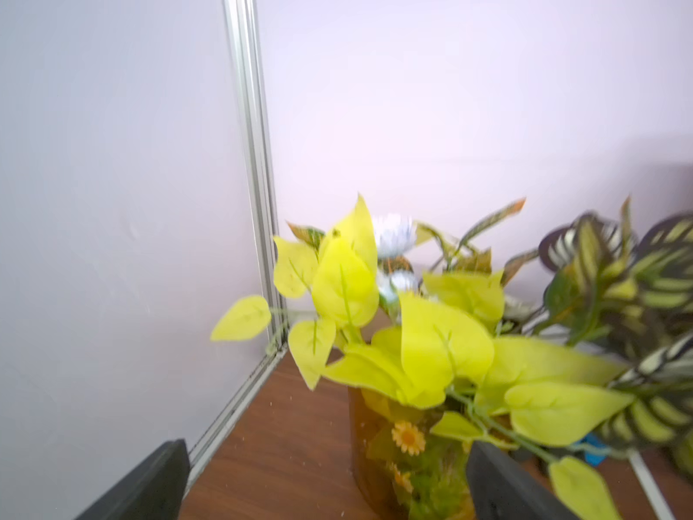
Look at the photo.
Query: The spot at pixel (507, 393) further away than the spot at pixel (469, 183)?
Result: No
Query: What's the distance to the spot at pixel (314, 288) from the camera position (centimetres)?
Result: 20.3
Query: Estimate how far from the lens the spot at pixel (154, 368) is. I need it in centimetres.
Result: 30.8
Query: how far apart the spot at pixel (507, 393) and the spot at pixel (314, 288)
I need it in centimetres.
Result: 12.4
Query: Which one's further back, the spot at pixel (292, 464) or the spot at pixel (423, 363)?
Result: spot at pixel (292, 464)
